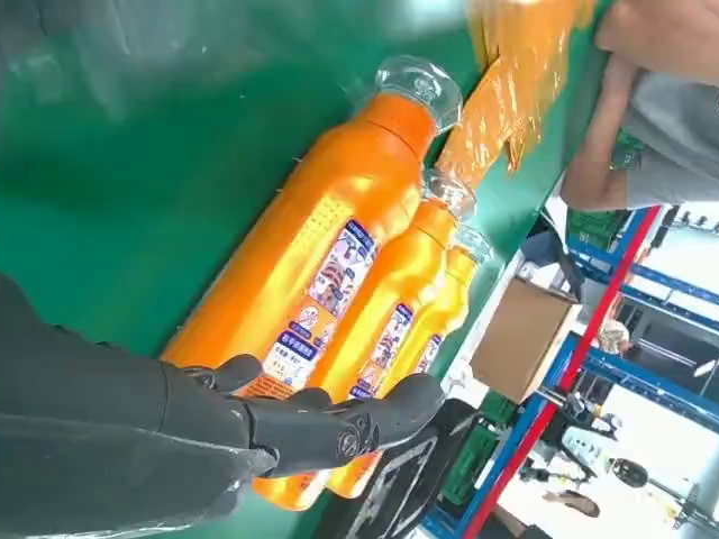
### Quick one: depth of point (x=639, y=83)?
Roughly 87.6 centimetres from the viewpoint.

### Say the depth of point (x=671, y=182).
I'd estimate 95.6 centimetres.

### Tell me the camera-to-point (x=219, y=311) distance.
It's roughly 27.2 centimetres from the lens.

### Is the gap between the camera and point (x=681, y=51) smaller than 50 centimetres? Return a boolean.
false

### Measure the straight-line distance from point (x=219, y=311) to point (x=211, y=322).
Roughly 0.8 centimetres in a straight line.

